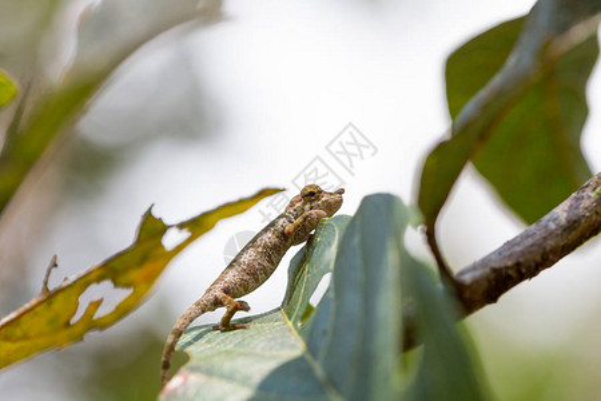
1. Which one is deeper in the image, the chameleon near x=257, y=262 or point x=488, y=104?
It's the chameleon near x=257, y=262.
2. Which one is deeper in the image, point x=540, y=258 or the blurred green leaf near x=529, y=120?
It's the blurred green leaf near x=529, y=120.
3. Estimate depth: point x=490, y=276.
Looks like 16.1 centimeters.
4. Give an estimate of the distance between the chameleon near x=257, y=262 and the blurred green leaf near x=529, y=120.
About 7.3 centimeters apart.
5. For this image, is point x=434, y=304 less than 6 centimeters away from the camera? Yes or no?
No
